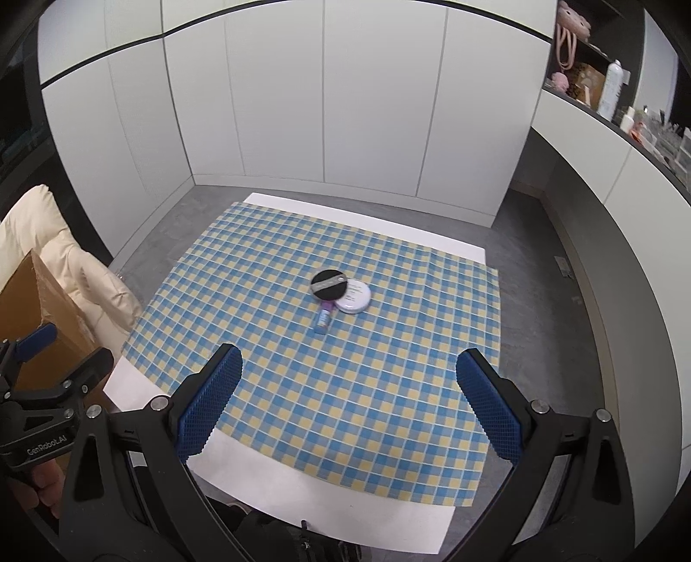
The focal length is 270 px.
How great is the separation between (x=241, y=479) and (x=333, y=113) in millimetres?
1229

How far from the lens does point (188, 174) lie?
4.546ft

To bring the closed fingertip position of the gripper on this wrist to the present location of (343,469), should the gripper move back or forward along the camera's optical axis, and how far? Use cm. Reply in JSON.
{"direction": "forward", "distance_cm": 12.1}

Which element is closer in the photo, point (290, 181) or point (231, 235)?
point (231, 235)

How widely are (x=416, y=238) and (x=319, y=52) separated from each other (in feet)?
2.980

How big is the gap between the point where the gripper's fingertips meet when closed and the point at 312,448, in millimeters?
227

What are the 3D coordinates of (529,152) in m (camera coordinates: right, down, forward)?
(1.228, -0.802, 1.333)

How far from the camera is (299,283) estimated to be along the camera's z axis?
0.428m

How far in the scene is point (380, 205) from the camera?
1337mm

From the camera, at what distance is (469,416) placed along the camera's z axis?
289 millimetres

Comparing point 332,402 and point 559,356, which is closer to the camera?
point 332,402

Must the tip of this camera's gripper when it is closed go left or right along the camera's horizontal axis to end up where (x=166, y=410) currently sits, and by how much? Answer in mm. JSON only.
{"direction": "left", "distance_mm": 57}

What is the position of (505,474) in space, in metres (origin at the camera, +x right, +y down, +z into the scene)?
(0.500, 0.637, 0.538)

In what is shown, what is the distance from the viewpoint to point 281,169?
129.5cm

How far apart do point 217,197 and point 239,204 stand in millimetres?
974

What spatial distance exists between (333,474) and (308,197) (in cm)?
128.1

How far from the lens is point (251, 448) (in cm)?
26.0

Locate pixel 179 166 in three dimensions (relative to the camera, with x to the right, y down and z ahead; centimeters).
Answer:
(-100.6, -63.7, 127.8)

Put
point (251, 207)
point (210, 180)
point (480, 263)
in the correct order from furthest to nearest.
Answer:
point (210, 180), point (251, 207), point (480, 263)

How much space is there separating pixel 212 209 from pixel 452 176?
1.243 m

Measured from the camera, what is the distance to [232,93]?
984mm

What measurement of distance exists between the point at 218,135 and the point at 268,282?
1.208m

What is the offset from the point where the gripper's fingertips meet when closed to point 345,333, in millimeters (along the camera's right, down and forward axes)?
(-2, 51, 244)

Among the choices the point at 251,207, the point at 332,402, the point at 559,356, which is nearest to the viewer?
the point at 332,402

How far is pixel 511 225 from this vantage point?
129.7 centimetres

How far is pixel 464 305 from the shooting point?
16.01 inches

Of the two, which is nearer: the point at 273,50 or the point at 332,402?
the point at 332,402
